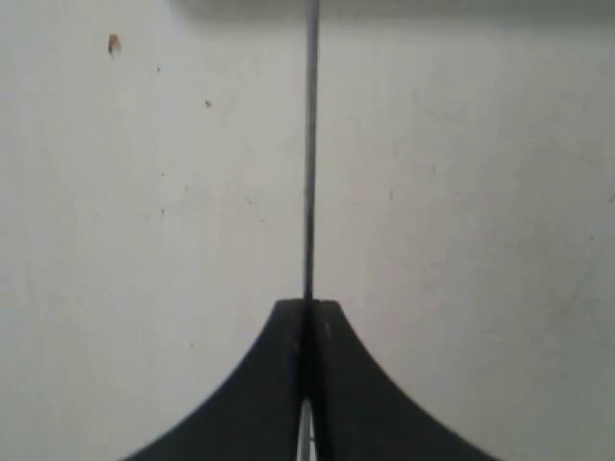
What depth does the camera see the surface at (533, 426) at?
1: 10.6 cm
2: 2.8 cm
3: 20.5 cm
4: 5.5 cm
3
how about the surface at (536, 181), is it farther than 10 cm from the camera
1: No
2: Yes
2
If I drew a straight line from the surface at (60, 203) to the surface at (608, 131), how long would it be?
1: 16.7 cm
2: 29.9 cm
2
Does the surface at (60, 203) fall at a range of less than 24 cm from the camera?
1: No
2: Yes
1
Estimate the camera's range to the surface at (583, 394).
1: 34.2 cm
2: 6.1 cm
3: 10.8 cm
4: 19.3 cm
4
